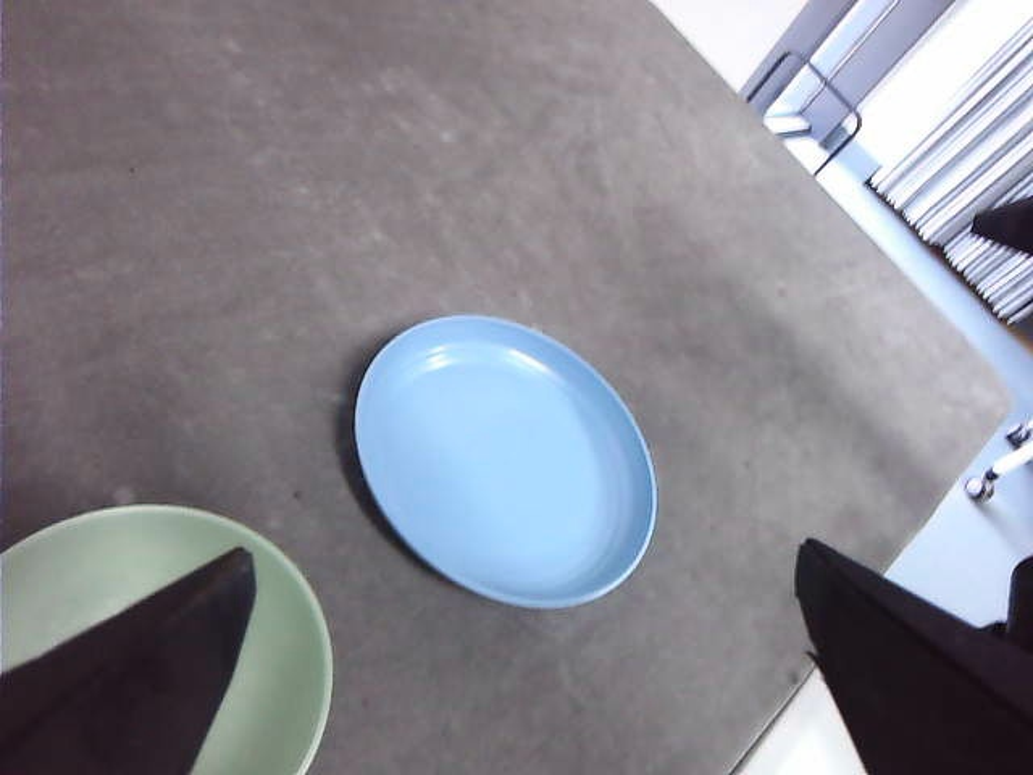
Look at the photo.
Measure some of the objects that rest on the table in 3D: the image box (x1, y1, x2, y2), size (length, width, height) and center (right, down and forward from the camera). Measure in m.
- blue plate: [355, 316, 657, 607], [0.194, 0.186, 0.020], [-0.001, 0.041, 0.459] m

